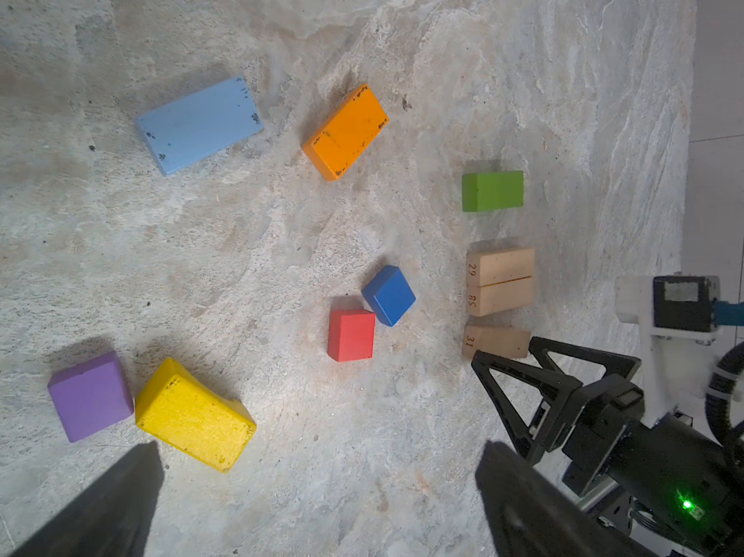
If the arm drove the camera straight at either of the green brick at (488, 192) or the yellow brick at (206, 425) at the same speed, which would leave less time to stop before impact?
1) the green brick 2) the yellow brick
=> 2
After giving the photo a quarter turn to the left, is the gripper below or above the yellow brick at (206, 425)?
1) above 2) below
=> 1
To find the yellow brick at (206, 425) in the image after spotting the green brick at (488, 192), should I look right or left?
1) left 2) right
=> 1
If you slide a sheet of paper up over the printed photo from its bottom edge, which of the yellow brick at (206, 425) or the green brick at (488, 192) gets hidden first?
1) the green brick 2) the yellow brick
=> 2
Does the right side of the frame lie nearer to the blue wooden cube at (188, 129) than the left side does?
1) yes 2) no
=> 2
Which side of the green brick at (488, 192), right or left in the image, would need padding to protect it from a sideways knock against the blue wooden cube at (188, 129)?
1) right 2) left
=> 2
